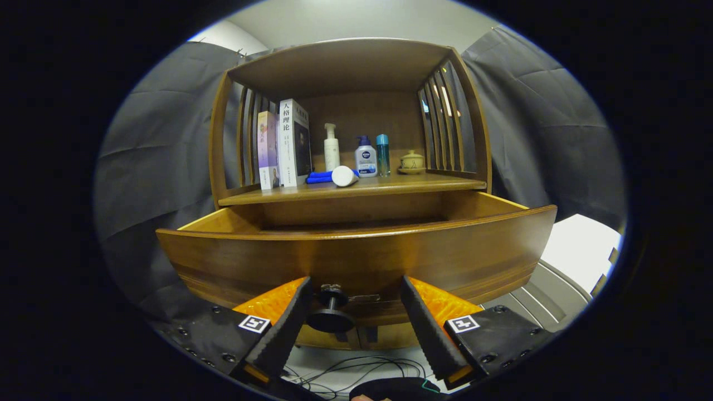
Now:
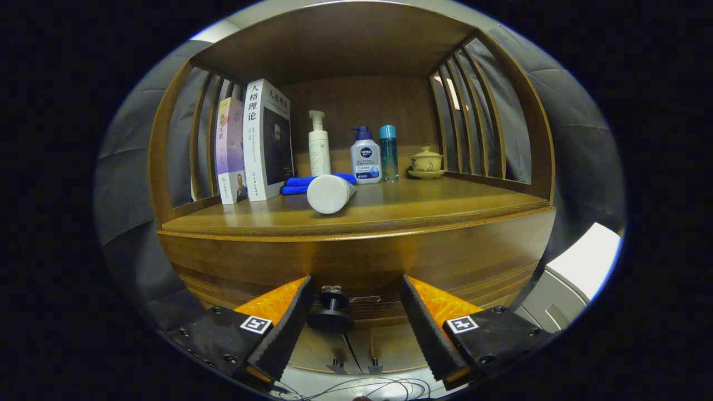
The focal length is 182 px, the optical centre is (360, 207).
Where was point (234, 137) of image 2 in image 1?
[271, 142]
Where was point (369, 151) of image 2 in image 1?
[368, 154]
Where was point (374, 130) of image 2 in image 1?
[372, 138]
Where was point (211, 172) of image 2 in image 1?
[252, 166]
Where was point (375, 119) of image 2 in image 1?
[373, 127]
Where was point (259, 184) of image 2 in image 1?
[292, 175]
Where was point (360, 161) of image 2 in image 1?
[362, 161]
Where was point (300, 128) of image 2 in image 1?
[316, 135]
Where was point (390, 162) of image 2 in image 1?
[383, 162]
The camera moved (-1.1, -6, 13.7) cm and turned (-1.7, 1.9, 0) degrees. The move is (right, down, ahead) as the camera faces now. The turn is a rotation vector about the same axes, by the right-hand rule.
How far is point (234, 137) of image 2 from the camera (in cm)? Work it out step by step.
In image 1: (271, 142)
Lens distortion: too large to triangulate
Estimated depth ≈ 25.5 cm
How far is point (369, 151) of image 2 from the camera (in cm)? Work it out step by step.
In image 1: (368, 154)
Lens distortion: too large to triangulate
Estimated depth ≈ 35.1 cm
